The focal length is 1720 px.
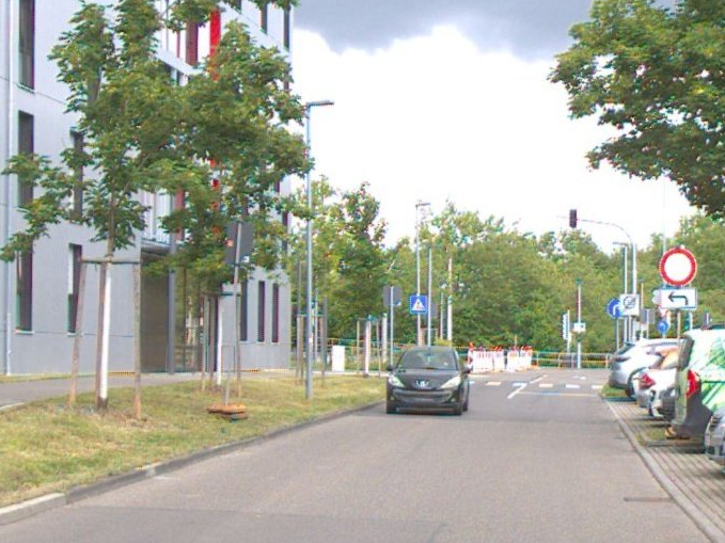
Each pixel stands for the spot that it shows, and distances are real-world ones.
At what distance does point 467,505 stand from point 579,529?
7.61 ft

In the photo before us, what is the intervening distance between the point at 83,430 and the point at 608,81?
36.5 feet

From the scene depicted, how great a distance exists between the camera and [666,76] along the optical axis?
2777 centimetres

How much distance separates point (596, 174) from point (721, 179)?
212 cm

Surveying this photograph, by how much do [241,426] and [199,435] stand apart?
3.27 metres

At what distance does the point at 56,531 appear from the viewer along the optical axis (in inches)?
534

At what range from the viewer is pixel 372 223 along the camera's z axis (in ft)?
191

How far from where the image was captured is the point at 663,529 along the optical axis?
1502 centimetres

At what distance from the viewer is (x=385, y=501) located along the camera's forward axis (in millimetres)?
16828

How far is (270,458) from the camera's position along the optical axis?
73.6 feet

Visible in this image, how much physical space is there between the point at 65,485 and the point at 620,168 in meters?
15.0

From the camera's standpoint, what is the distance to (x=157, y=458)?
64.4 feet

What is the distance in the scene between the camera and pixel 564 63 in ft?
90.4

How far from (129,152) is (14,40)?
797 inches

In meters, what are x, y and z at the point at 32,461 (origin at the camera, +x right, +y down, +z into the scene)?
(-3.26, 1.81, 17.37)

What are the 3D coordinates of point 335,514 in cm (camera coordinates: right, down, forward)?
(-24, 210, 1560)

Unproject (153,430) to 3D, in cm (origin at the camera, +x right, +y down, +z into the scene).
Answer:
(-271, 198, 2266)

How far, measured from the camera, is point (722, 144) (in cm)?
2716
